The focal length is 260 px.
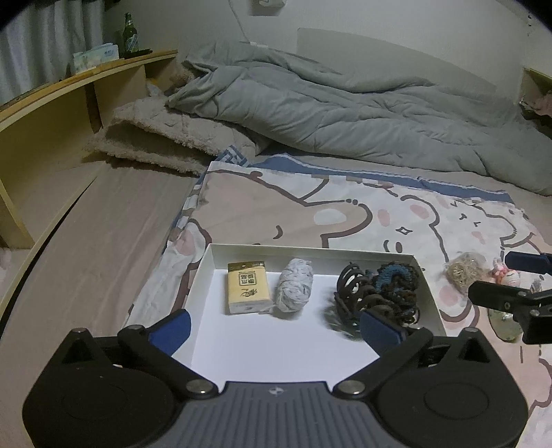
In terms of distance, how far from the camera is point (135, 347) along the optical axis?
0.080m

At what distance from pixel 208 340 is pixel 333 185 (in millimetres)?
412

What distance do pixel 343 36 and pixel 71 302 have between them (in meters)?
1.329

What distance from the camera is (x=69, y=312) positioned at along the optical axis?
309 millimetres

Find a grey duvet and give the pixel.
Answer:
(345, 114)

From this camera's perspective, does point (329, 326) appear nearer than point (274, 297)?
Yes

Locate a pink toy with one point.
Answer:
[507, 276]

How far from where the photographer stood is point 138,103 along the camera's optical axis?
0.532m

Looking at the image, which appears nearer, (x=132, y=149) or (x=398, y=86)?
(x=132, y=149)

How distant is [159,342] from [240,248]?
26.7cm

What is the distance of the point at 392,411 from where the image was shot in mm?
46

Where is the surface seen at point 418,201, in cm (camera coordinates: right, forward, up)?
(33.3, 52.9, 11.7)

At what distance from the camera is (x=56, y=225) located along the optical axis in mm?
442

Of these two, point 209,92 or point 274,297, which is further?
point 209,92

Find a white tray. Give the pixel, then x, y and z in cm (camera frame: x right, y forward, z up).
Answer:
(311,252), at (5.0, 36.8, -0.2)

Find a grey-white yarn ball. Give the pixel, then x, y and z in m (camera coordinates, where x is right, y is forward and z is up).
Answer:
(293, 289), at (0.022, 0.313, -0.047)

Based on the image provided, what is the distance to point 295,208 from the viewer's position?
505mm

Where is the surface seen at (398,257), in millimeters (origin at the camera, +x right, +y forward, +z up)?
(187, 360, -9)

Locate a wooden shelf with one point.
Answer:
[52, 114]

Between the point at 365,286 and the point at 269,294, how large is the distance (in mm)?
123

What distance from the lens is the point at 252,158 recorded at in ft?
2.128

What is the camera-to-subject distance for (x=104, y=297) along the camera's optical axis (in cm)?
34.0

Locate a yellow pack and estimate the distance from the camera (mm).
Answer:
(247, 286), 336 mm
